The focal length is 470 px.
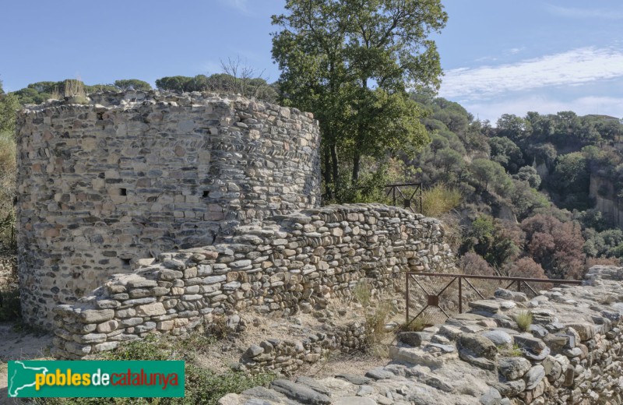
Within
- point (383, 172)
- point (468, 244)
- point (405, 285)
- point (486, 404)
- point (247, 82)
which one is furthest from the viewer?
point (468, 244)

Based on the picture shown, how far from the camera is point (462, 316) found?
17.7ft

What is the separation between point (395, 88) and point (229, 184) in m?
8.58

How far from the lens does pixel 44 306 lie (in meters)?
8.20

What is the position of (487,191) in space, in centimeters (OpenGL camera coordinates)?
(1291, 77, -3462)

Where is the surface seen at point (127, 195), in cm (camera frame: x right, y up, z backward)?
(-303, 12, -779)

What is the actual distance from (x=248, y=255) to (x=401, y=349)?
9.99 feet

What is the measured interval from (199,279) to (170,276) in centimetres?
45

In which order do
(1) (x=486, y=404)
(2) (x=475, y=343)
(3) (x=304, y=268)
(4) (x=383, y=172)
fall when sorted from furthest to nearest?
(4) (x=383, y=172) → (3) (x=304, y=268) → (2) (x=475, y=343) → (1) (x=486, y=404)

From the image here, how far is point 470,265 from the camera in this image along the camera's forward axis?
17391 millimetres

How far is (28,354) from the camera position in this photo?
23.7 ft

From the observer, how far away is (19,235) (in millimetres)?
8875

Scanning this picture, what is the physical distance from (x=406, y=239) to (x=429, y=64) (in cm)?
702

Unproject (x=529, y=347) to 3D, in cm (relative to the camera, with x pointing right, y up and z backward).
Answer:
(212, -141, -460)

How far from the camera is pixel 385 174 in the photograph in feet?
49.1

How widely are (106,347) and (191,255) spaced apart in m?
1.50

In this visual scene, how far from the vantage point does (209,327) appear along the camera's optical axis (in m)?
6.35

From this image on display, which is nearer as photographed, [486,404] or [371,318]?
[486,404]

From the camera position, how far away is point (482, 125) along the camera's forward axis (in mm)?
55625

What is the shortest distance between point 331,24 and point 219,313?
439 inches

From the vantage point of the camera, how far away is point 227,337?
6.37 m

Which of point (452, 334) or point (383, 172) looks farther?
point (383, 172)

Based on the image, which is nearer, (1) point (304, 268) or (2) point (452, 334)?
(2) point (452, 334)
